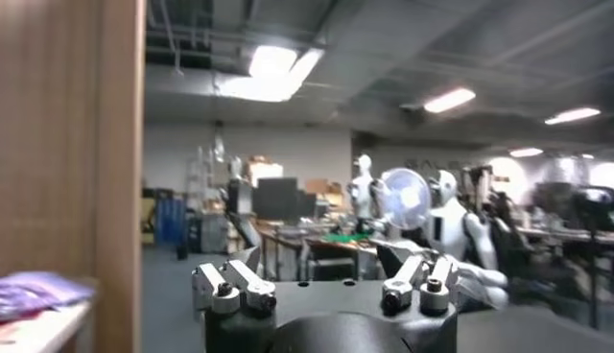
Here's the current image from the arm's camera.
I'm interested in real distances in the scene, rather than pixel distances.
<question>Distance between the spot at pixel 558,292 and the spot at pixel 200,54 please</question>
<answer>20.0 feet</answer>
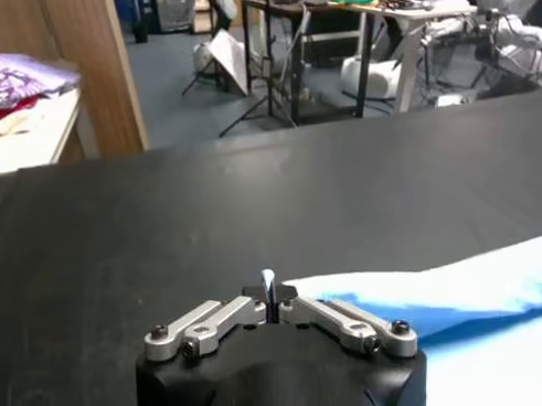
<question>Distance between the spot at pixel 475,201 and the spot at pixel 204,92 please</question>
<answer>10.0 feet</answer>
